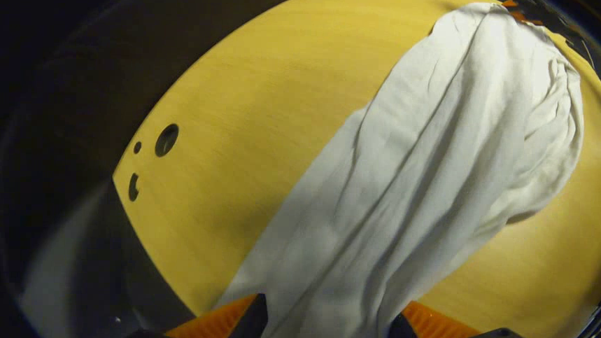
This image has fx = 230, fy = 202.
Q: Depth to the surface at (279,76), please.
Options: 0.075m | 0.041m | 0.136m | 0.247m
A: 0.247m
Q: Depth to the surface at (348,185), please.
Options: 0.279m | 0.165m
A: 0.165m
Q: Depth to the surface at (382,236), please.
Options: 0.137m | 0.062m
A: 0.137m
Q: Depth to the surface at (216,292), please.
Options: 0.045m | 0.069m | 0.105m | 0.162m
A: 0.162m
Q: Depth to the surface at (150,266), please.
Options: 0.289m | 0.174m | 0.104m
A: 0.289m
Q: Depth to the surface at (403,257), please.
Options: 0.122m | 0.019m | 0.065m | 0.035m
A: 0.122m
